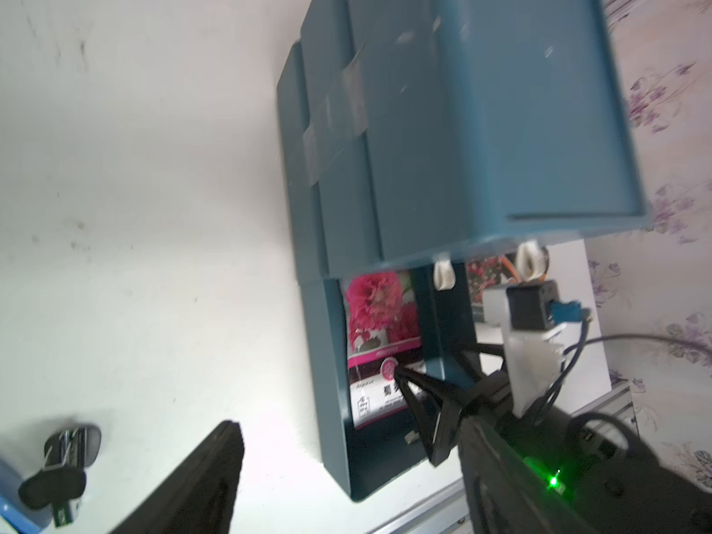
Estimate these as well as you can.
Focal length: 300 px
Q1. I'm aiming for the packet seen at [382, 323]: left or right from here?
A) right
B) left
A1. A) right

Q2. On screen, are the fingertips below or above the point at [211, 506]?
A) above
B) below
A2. A) above

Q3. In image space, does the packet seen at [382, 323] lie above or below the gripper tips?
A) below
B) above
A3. B) above

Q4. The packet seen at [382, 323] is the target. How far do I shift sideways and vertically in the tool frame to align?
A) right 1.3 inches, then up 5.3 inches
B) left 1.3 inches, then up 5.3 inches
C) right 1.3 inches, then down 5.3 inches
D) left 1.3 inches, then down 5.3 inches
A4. C) right 1.3 inches, then down 5.3 inches

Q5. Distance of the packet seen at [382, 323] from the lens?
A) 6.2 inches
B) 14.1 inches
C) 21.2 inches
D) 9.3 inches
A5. B) 14.1 inches

